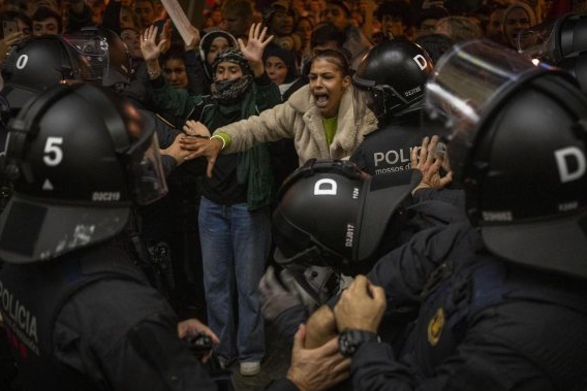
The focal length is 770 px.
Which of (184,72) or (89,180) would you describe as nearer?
(89,180)

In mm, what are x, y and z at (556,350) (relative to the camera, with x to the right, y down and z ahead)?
(644, 379, 1895)

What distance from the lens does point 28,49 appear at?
4358 millimetres

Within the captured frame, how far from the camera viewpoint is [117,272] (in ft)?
7.20

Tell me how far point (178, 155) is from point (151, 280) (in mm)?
1078

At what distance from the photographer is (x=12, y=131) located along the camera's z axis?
2.22m

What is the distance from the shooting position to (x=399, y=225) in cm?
288

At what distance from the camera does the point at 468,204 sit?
2.13 m

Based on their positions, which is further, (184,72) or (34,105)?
(184,72)

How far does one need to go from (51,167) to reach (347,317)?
0.95 meters

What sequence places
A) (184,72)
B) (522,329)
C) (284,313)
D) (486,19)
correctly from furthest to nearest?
1. (486,19)
2. (184,72)
3. (284,313)
4. (522,329)

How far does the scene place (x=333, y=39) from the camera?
6849 millimetres

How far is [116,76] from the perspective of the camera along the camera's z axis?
4900 mm

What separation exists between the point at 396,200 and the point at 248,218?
114 inches

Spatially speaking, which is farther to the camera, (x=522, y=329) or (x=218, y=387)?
(x=218, y=387)

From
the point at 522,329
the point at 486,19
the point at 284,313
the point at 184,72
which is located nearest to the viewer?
the point at 522,329

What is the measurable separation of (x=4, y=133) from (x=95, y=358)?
2142mm

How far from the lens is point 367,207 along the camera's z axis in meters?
2.73

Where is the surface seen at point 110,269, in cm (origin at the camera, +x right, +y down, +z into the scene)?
(-52, 21, 219)

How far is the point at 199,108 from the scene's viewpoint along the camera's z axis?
594cm

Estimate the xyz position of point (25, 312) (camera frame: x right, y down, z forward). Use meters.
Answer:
(-0.79, 0.34, 2.27)

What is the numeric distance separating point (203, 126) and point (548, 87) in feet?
9.41

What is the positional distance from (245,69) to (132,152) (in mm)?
3456
